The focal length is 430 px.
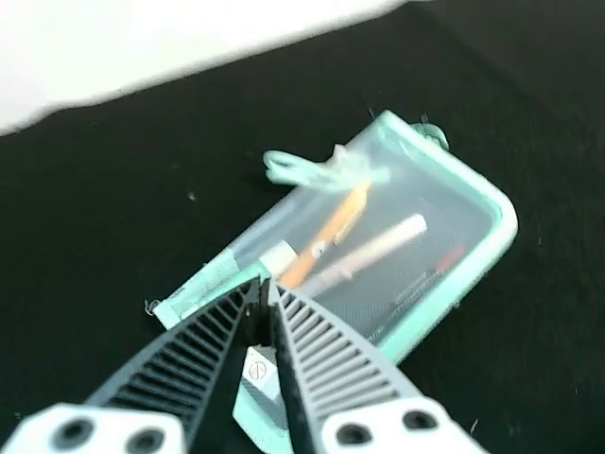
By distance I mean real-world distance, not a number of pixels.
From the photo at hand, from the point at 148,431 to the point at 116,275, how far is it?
24.8cm

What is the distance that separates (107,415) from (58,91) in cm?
43.7

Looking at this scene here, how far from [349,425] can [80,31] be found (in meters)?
0.444

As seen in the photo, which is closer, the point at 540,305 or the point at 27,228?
the point at 540,305

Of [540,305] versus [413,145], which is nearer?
[540,305]

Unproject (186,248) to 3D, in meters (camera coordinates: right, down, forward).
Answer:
(-0.075, 0.019, 0.306)

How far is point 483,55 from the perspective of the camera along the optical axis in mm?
388

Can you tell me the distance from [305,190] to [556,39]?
280 mm

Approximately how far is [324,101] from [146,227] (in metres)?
0.183

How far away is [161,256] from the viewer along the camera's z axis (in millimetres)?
305

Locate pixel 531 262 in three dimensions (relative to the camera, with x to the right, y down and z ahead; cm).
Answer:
(15.1, 2.6, 27.2)

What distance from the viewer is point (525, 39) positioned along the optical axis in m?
0.396

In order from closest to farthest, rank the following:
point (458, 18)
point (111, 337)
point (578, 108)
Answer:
1. point (111, 337)
2. point (578, 108)
3. point (458, 18)

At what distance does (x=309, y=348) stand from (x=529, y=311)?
0.210 metres

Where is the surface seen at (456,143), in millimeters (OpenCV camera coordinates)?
(127, -60, 333)

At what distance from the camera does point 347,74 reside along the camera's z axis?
0.393 meters

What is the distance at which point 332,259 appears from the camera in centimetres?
28.9

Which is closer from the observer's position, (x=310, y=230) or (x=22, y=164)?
(x=310, y=230)

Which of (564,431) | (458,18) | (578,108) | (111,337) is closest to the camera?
(564,431)

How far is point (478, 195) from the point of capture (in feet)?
0.969

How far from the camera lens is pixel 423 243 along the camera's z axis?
0.943ft

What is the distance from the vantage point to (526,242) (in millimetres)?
280

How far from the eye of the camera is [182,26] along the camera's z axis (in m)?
0.436
